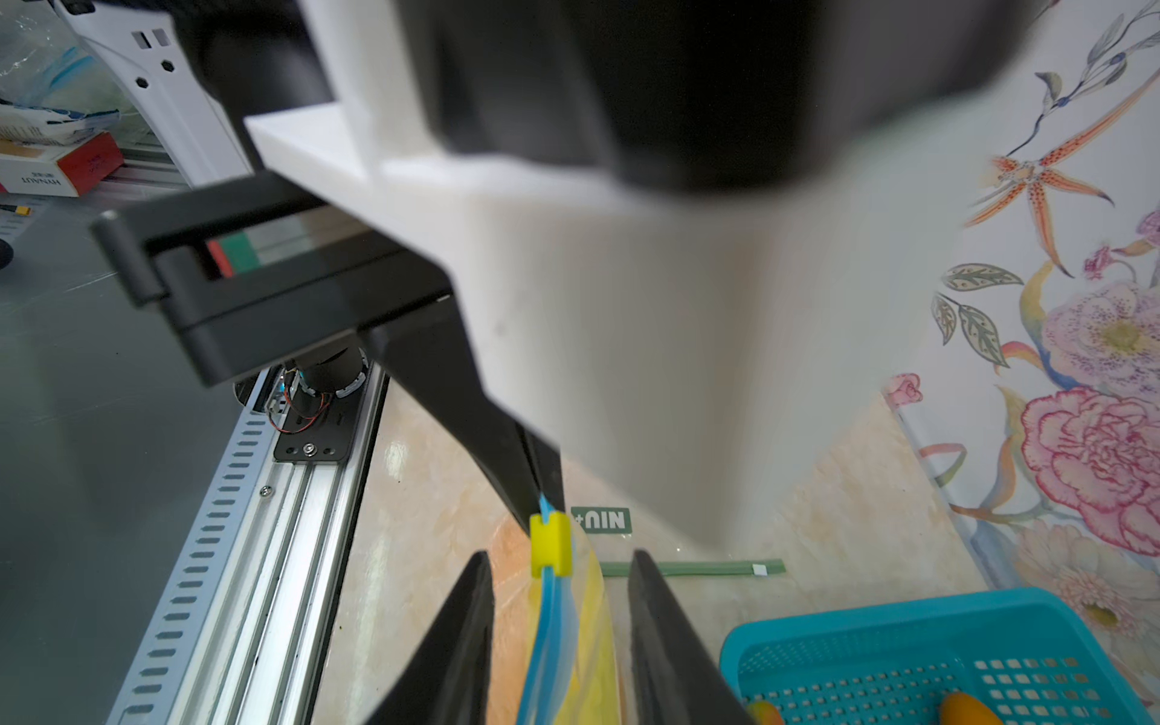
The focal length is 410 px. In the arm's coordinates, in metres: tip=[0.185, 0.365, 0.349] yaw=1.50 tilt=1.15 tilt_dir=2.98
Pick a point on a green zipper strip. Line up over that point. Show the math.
Green zipper strip: at (731, 572)
Going straight down, the gripper lands at: (492, 665)
Gap right in the image ≈ 0.240 m
Gap up in the image ≈ 0.078 m
Image right, in the arm's axes = (cos(yaw), sin(yaw)) = (cos(1.50), sin(1.50)) = (0.071, 0.997)
Image up, in the arm's axes = (-sin(yaw), cos(yaw)) = (-0.997, 0.071)
Move = gap right * image right + gap up * image up = 0.240 * (0.071, 0.997) + 0.078 * (-0.997, 0.071) = (-0.061, 0.245) m
Goal = tip + move = (0.185, 0.365) + (-0.061, 0.245) = (0.124, 0.610) m
Distance to move = sqrt((-0.061)^2 + 0.245^2) = 0.252 m
Already lined up (within 0.02 m)? 0.252 >= 0.02, so no
